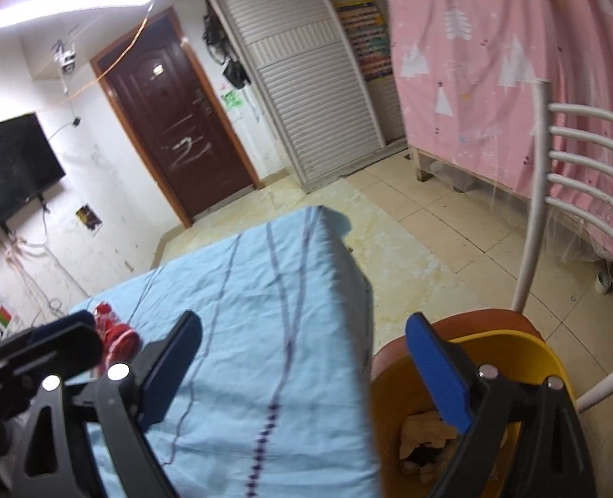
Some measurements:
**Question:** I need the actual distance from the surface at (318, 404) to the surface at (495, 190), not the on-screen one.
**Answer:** Approximately 4.3 feet

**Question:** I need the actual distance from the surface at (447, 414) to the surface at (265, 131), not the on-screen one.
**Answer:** Approximately 8.4 feet

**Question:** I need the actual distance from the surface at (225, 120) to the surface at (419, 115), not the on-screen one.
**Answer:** Approximately 5.5 feet

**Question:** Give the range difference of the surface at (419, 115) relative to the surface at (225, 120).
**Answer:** Approximately -2.9 feet

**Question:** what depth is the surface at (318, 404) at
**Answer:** Approximately 0.5 feet

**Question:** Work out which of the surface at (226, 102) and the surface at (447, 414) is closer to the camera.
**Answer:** The surface at (447, 414)

